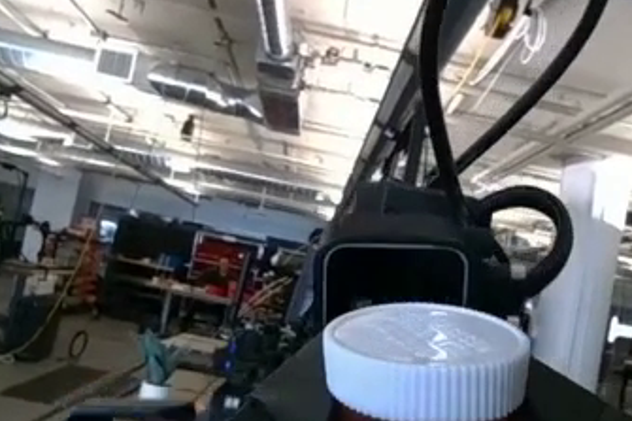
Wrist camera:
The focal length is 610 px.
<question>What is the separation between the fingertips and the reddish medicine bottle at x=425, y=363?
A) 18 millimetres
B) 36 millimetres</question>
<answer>B</answer>
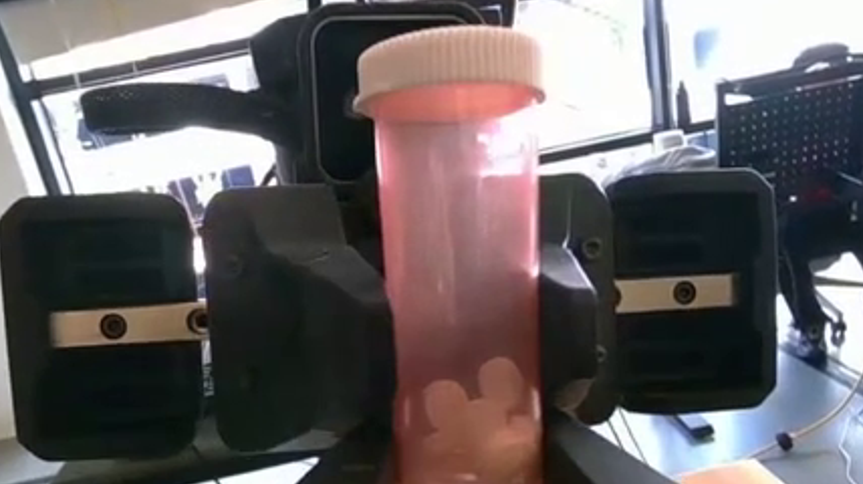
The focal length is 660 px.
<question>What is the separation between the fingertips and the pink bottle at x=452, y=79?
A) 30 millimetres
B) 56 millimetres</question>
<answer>B</answer>
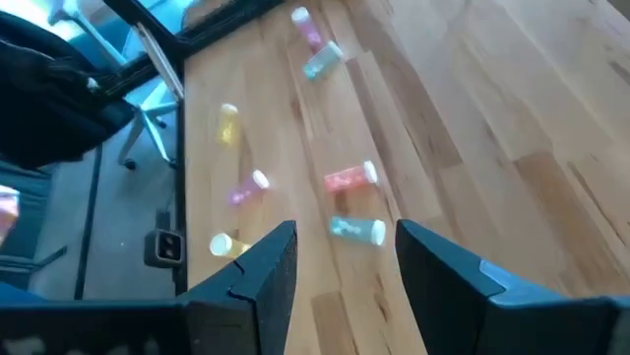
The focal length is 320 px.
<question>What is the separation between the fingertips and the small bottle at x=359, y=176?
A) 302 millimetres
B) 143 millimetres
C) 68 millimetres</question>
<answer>A</answer>
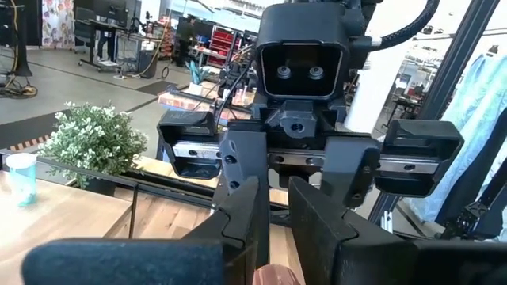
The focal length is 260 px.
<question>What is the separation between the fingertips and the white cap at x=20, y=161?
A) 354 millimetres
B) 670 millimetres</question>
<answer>A</answer>
